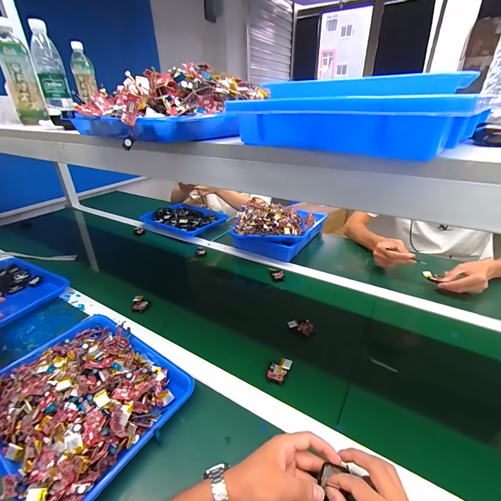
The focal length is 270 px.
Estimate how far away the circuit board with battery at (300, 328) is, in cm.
62.8
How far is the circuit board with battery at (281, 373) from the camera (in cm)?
52.2
